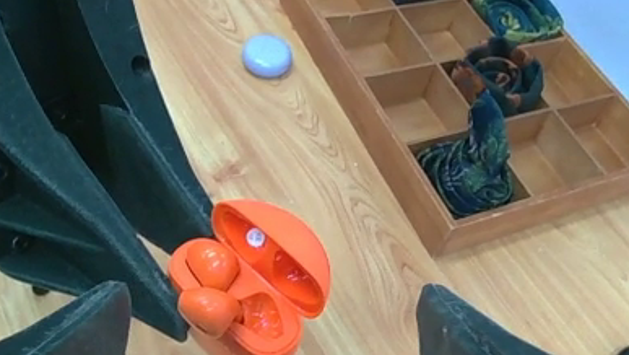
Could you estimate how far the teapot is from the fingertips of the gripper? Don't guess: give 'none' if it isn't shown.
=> none
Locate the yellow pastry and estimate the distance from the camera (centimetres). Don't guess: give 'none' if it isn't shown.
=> none
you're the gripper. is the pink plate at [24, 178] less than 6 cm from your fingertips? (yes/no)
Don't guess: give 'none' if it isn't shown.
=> none
